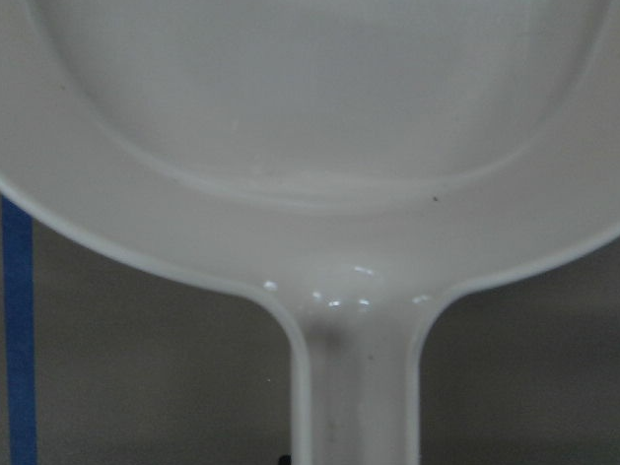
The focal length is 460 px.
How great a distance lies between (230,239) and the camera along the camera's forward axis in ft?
0.440

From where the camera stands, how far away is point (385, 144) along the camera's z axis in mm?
164

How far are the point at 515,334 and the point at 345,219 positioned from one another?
95mm

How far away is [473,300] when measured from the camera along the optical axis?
186mm

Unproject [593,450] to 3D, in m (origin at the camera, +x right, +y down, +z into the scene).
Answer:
(0.132, 0.101, 0.211)

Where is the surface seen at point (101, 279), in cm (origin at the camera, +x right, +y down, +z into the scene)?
(-7.7, 1.7, 16.9)

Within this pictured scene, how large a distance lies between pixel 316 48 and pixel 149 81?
56 millimetres

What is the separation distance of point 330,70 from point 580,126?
0.276 ft

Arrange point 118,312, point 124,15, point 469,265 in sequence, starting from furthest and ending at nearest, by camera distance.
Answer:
point 118,312
point 124,15
point 469,265

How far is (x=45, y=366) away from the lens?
0.573ft

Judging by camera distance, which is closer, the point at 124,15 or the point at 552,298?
the point at 124,15

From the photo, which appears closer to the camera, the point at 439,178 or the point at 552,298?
the point at 439,178

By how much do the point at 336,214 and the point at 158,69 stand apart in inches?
2.98

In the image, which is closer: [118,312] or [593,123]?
[593,123]

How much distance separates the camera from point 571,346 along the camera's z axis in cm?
19.6

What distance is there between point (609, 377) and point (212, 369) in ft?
0.571

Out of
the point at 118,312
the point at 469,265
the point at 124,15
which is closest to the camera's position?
the point at 469,265

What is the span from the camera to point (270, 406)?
188 mm

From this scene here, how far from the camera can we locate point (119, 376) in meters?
0.179

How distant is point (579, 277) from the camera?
189 millimetres

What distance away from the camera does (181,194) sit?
147 millimetres

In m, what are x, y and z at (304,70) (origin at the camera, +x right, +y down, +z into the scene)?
(-0.002, -0.055, 0.155)

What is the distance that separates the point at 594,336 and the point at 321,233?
0.136 meters
